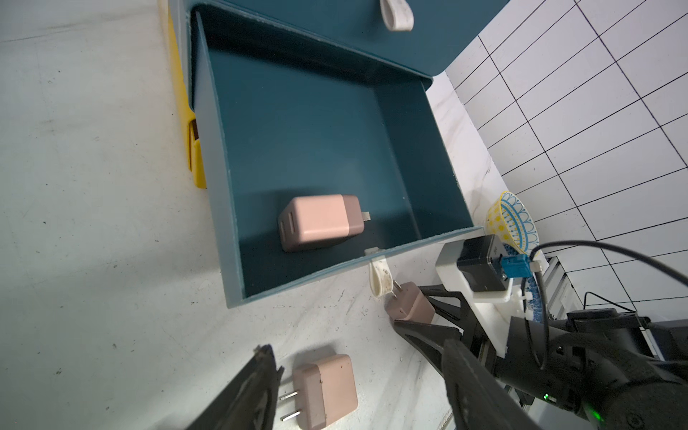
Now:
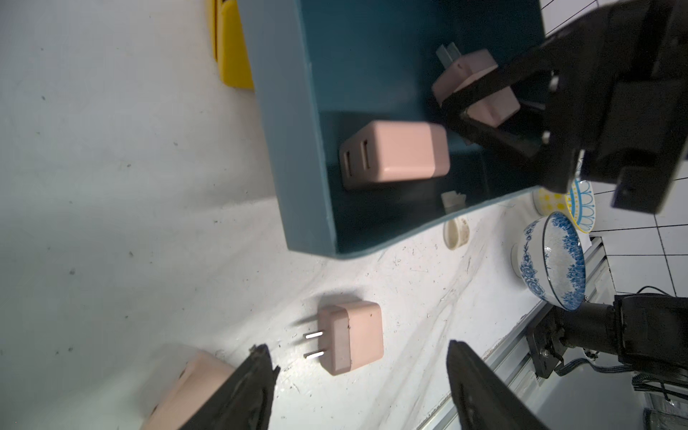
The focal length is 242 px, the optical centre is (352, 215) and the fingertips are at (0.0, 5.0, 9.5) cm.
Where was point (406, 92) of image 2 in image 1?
[340, 168]
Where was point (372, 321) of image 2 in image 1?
[343, 373]
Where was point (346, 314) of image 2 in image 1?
[317, 369]
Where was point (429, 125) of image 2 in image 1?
[342, 196]
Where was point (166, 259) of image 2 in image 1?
[147, 344]
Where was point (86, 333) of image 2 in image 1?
out of view
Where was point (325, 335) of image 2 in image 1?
[300, 394]
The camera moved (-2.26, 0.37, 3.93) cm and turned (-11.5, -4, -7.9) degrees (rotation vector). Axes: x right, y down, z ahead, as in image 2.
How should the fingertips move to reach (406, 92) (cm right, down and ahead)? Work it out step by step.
Match in image 1: (340, 168)
Lens distortion: small
Corrected for the turn = (340, 168) rotated by (11.5, 4, 7.9) degrees = (367, 115)
Disparity in x = 367 - 406 = -39 px
Pixels from centre = 367 - 352 = 15 px
Depth = (focal length * move right - pixels from centre * move ahead) / disparity = (242 * (-2.26) - 15 * 3.93) / (-39) = (-546.92 - 58.95) / (-39) = -605.87 / (-39) = 15.5 cm
Right of the camera ≈ 3.4 cm
Down from the camera ≈ -7.4 cm
From the fingertips = (right, down, depth) - fingertips = (3.4, -7.4, 15.5) - (0.0, 5.0, 9.5) = (3.4, -12.4, 6.0) cm
If I closed now, would that point be between the fingertips? no
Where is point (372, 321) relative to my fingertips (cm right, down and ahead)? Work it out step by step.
Match in image 1: (343, 373)
Lens distortion: small
Corrected for the turn = (343, 373) rotated by (11.5, 4, 7.9) degrees = (344, 310)
Disparity in x = 344 - 372 = -28 px
Pixels from centre = 344 - 352 = -8 px
Depth = (focal length * move right - pixels from centre * move ahead) / disparity = (242 * (-2.26) - (-8) * 3.93) / (-28) = (-546.92 - (-31.44)) / (-28) = -515.48 / (-28) = 18.4 cm
Right of the camera ≈ 1.5 cm
Down from the camera ≈ 7.6 cm
From the fingertips = (right, down, depth) - fingertips = (1.5, 7.6, 18.4) - (0.0, 5.0, 9.5) = (1.5, 2.6, 8.9) cm
If I closed now, would that point be between the fingertips? no
